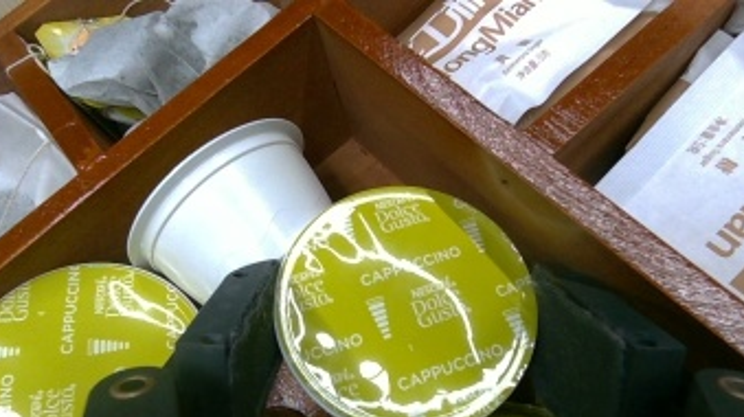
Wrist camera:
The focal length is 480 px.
<question>If you traced a finger across the picture starting from its right side, would it hit the green-lidded cappuccino capsule seen at (404,310) after the white capsule seen at (227,203)?
A: yes
B: no</question>
<answer>B</answer>
<question>If I exchange the positions of the green-lidded cappuccino capsule seen at (404,310) and the white capsule seen at (227,203), which way does the green-lidded cappuccino capsule seen at (404,310) travel in this photo, right or left?
A: left
B: right</question>
<answer>A</answer>
